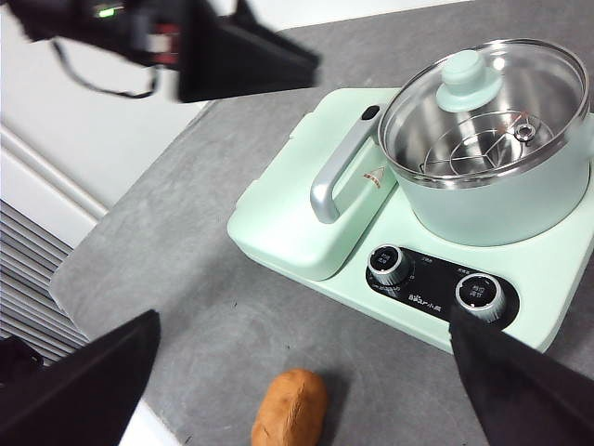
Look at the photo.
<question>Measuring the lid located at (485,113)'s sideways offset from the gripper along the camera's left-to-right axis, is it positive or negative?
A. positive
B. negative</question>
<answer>A</answer>
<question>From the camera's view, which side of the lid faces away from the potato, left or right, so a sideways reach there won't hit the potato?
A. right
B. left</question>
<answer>A</answer>
